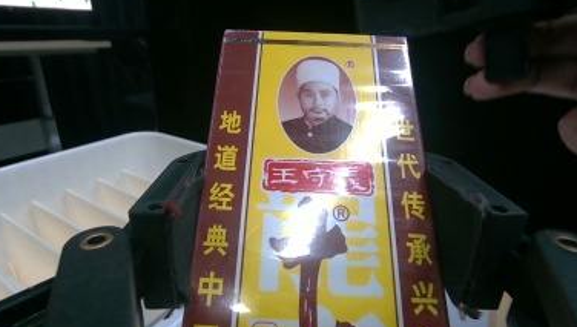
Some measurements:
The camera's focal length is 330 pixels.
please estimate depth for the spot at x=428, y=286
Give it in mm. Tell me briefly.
The spot at x=428, y=286 appears at a camera distance of 68 mm.

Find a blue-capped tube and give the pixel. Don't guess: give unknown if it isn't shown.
unknown

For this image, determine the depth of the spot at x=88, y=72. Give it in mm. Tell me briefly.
The spot at x=88, y=72 lies at roughly 2039 mm from the camera.

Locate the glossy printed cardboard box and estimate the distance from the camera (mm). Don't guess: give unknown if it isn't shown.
x=315, y=203, 75 mm

